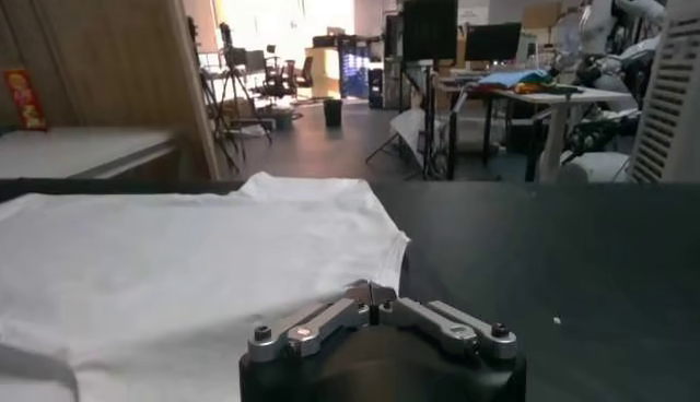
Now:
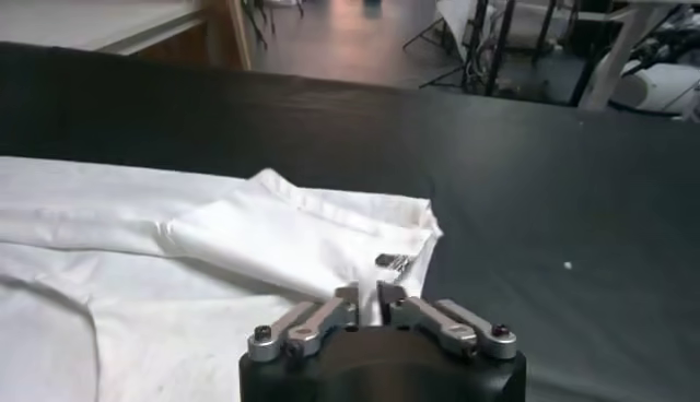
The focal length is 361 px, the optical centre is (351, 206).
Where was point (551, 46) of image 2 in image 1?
[496, 147]
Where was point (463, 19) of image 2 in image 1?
[415, 130]
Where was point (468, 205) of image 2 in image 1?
[444, 275]
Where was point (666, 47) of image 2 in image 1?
[590, 138]
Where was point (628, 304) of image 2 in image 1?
[628, 350]
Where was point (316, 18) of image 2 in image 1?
[284, 144]
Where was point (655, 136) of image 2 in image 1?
[602, 196]
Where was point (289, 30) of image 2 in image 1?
[259, 155]
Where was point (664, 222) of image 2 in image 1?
[635, 267]
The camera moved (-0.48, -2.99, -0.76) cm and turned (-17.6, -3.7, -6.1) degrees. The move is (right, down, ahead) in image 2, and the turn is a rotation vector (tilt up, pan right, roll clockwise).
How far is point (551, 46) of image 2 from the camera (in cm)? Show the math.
Match in image 1: (496, 147)
Lens distortion: small
Corrected for the turn = (496, 147) rotated by (17.6, 3.7, 6.1) degrees = (553, 39)
Disparity in y = 39 - 46 = -7 px, too small to triangulate
Estimated depth ≈ 314.3 cm
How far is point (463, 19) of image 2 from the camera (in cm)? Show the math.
Match in image 1: (415, 130)
Lens distortion: small
Corrected for the turn = (415, 130) rotated by (17.6, 3.7, 6.1) degrees = (464, 10)
Disparity in y = 10 - 19 = -9 px, too small to triangulate
Estimated depth ≈ 284.5 cm
